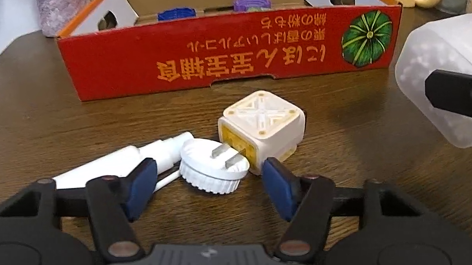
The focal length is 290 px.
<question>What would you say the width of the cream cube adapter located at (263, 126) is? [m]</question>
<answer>0.051 m</answer>
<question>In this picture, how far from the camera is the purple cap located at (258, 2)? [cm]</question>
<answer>40.8 cm</answer>
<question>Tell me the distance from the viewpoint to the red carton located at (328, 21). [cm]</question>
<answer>23.9 cm</answer>
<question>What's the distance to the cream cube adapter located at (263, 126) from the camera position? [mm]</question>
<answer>173 mm</answer>
